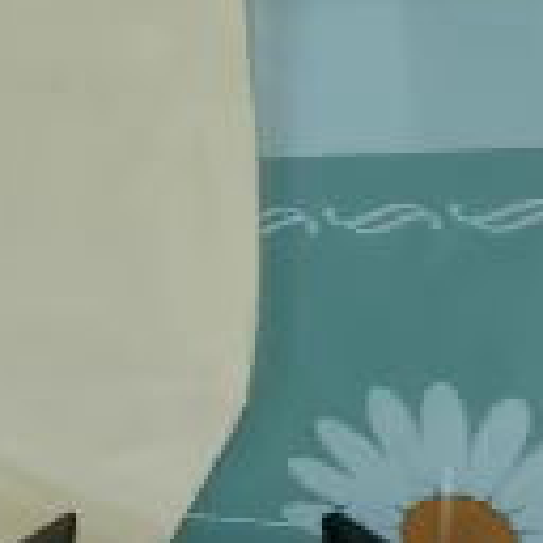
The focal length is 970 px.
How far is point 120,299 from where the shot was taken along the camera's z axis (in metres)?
0.33

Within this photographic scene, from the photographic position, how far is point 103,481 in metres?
0.37

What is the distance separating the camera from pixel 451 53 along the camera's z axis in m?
0.27

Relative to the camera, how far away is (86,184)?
0.31 m

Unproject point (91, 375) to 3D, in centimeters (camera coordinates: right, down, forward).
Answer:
(-6.6, 3.8, 34.9)

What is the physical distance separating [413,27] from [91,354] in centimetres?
15.8

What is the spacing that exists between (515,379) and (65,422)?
16.4 centimetres

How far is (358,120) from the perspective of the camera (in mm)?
285

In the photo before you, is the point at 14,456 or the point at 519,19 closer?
the point at 519,19

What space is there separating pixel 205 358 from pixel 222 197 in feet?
0.20

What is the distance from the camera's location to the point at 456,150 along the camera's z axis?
11.14 inches

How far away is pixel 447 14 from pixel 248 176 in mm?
73

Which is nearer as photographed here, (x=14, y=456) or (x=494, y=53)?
(x=494, y=53)

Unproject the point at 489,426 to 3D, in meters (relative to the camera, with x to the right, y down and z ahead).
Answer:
(0.071, 0.051, 0.322)

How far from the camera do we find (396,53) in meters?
0.27

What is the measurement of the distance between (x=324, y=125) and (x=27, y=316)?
0.13 metres

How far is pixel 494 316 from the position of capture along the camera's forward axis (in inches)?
11.97

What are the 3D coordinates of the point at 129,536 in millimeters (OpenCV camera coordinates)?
(-56, 104, 373)

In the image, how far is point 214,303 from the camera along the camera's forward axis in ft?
1.06

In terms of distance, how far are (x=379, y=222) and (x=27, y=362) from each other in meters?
0.14
